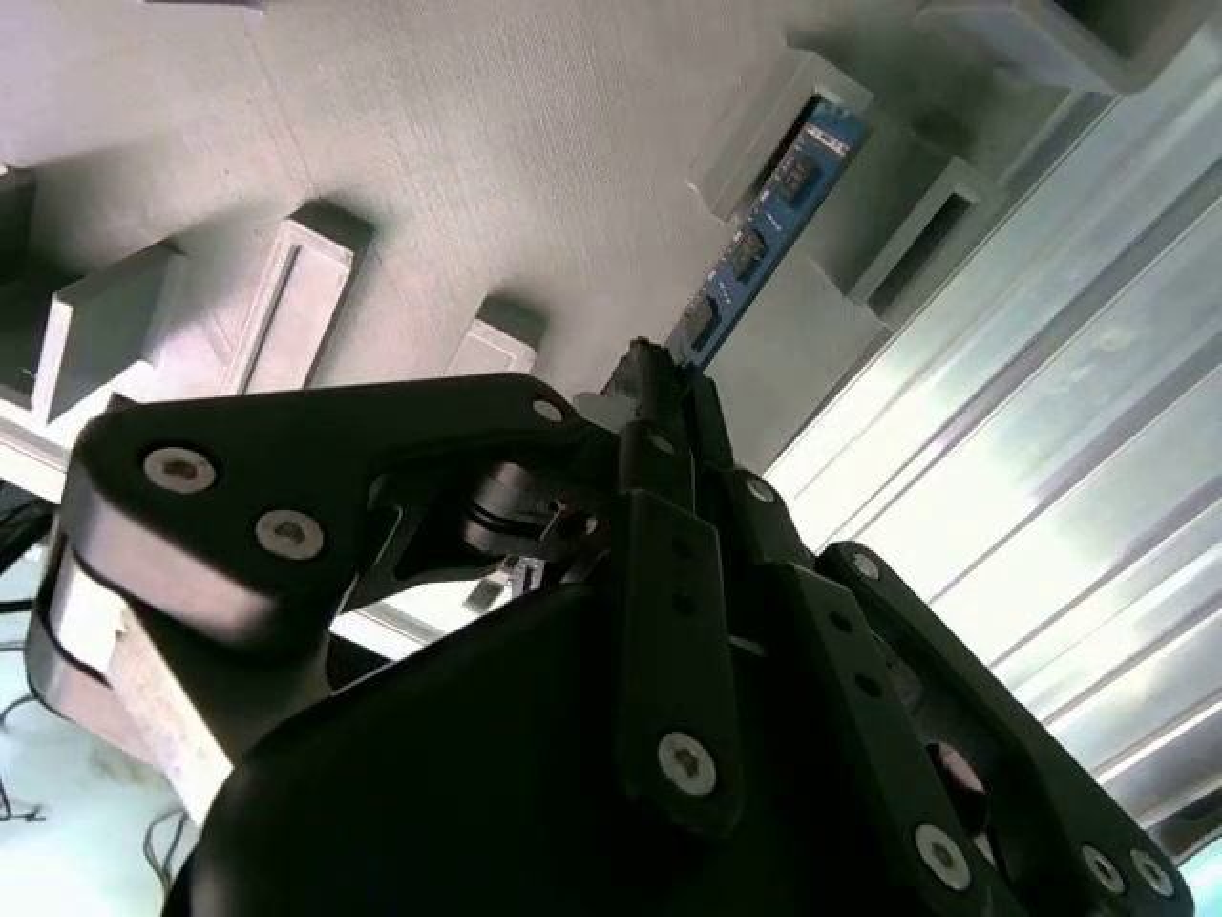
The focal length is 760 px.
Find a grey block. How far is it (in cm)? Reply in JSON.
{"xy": [319, 247], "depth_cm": 17.1}
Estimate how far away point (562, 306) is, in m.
0.19
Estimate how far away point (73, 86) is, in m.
0.17
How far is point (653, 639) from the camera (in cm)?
7.9
